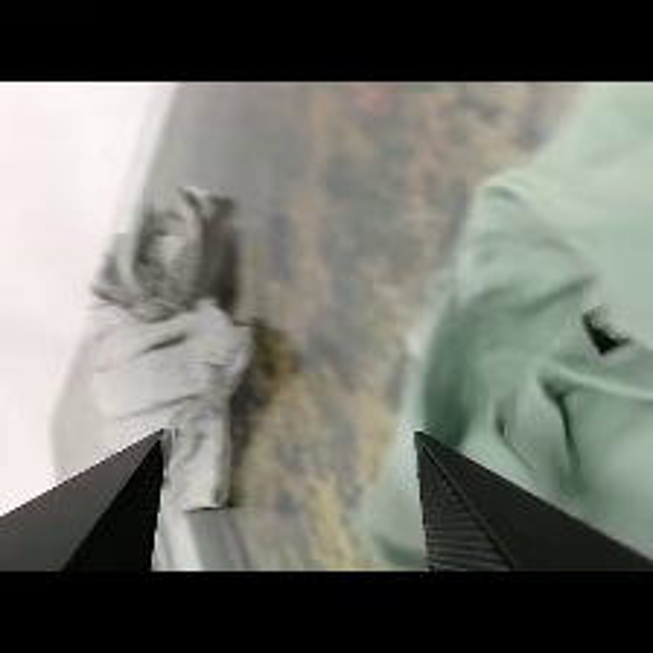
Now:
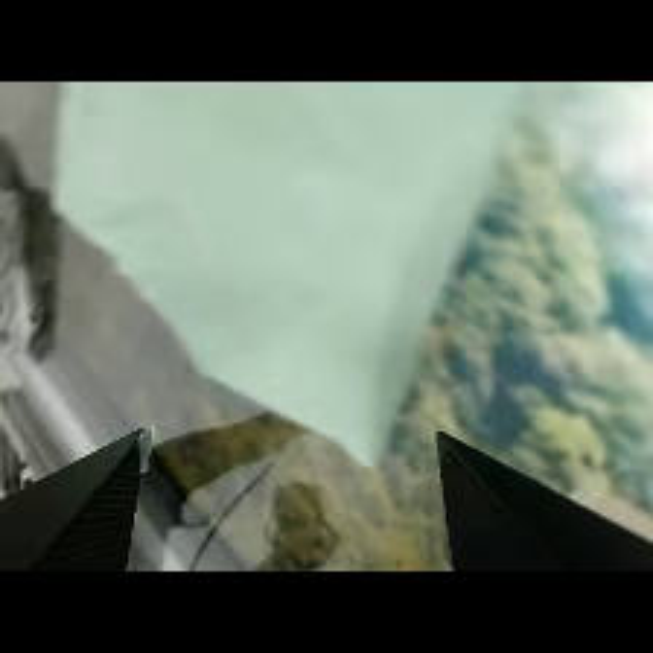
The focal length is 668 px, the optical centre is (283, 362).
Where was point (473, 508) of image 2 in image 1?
on the gripper
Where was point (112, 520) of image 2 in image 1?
on the gripper
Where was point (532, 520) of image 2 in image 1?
on the gripper
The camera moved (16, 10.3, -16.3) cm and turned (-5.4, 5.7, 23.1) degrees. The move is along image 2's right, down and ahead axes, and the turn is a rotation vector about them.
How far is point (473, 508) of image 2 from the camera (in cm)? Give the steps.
Match in image 1: it moves with the camera, so can't triangulate
Estimated depth ~ 16.5 cm
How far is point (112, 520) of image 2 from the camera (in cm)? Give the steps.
Match in image 1: it moves with the camera, so can't triangulate
Estimated depth ~ 16.6 cm
